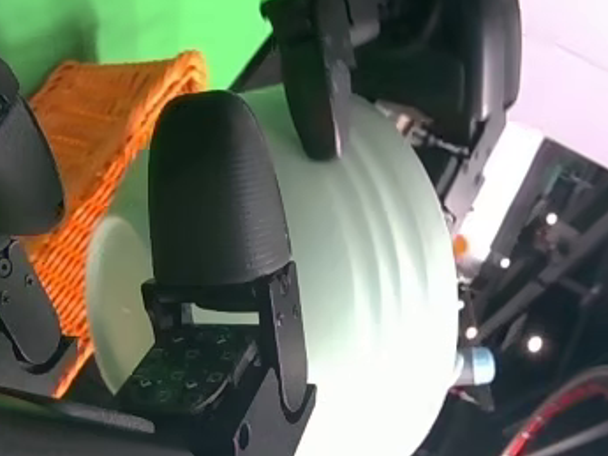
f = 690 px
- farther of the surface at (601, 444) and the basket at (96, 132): The surface at (601, 444).
